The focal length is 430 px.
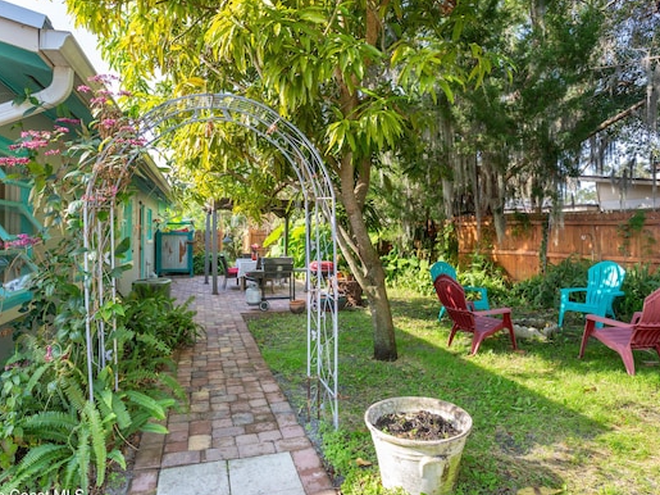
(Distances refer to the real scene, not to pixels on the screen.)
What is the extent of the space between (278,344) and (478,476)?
136 inches

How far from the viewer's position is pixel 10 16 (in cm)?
232

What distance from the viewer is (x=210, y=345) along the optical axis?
555cm

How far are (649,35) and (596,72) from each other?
1205 mm

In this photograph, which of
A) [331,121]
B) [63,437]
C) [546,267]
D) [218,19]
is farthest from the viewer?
[546,267]

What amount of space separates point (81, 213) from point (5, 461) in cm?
145

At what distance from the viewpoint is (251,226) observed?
16.9 meters

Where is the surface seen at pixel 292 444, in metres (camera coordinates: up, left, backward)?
(-1.34, 0.25, -2.91)

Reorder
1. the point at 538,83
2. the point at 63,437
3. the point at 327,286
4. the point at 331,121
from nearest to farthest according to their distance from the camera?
the point at 63,437
the point at 327,286
the point at 331,121
the point at 538,83

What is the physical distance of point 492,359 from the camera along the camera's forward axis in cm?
486

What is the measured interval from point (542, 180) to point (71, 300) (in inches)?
273

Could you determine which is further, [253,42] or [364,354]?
[364,354]

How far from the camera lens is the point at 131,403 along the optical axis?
122 inches

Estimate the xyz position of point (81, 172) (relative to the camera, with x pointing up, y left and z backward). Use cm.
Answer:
(47, 155, -264)

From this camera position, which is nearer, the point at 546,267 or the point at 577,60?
the point at 577,60

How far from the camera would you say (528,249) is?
8253 millimetres

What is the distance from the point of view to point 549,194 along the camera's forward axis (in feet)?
23.5

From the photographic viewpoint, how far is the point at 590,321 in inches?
186

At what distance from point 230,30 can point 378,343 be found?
3.42m

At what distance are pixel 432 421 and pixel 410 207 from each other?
280 inches

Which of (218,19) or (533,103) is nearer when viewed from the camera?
(218,19)

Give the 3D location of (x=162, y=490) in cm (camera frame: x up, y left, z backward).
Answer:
(-137, 95, -239)

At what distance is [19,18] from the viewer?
2.33m
